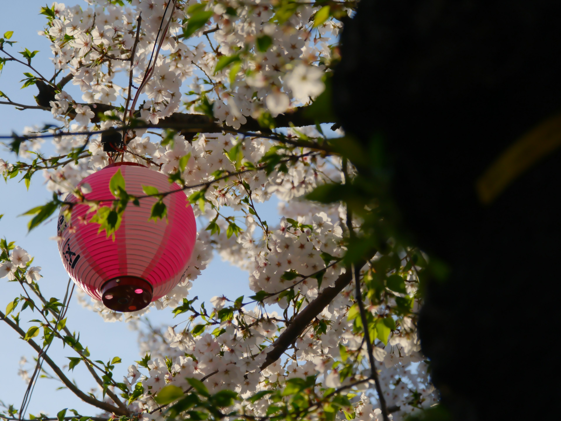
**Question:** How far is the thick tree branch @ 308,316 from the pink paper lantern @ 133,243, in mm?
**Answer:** 479 millimetres

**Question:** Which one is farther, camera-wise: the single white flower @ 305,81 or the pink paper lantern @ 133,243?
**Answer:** The pink paper lantern

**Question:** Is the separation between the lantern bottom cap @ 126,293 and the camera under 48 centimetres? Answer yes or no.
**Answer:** No

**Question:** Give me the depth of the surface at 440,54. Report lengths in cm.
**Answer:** 40.8 centimetres

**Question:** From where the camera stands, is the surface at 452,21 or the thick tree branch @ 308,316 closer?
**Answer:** The surface at 452,21

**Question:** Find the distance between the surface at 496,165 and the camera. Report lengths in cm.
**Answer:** 41.5 centimetres

